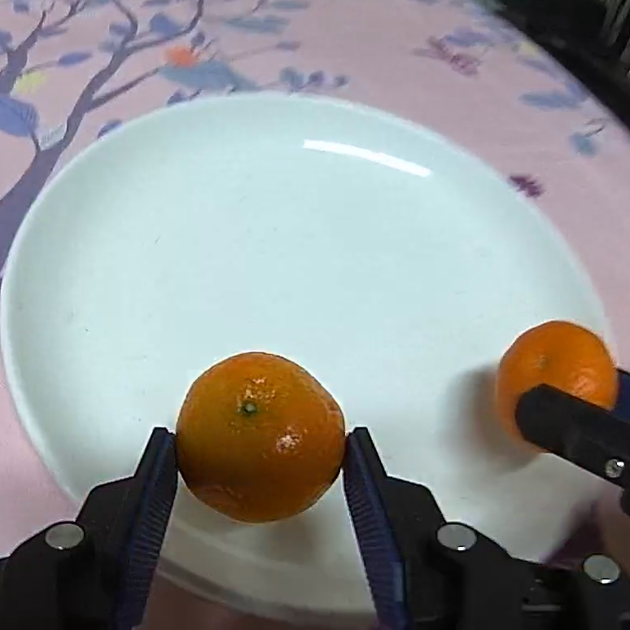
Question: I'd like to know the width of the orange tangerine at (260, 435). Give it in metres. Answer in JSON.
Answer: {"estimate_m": 0.042}

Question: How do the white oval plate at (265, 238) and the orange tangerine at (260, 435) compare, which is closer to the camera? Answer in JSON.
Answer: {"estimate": "orange tangerine"}

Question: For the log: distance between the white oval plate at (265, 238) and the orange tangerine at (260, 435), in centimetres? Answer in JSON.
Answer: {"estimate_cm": 13.5}

